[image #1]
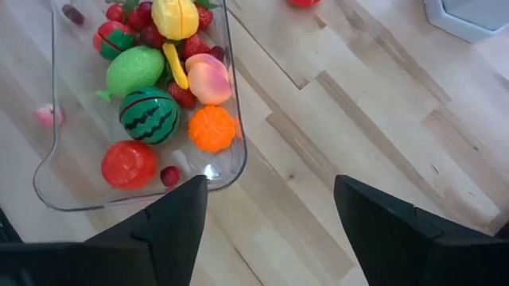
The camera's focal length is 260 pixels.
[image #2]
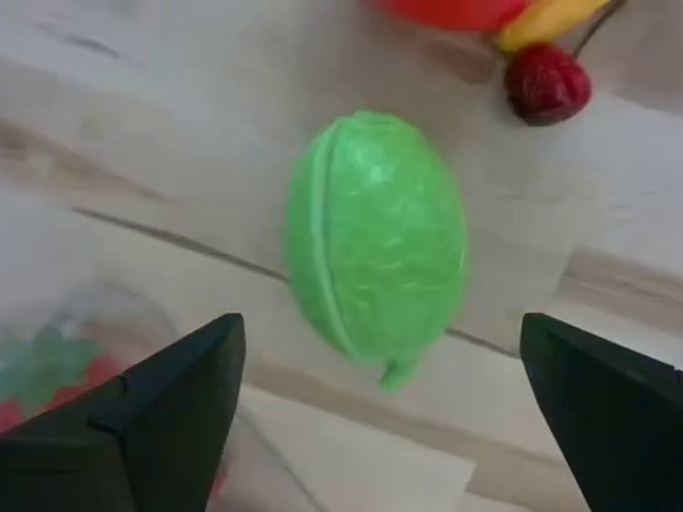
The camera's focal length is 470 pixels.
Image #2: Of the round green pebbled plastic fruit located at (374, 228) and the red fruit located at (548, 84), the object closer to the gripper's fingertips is the round green pebbled plastic fruit.
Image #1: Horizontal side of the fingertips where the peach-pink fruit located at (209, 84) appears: left
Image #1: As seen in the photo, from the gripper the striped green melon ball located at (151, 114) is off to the left.
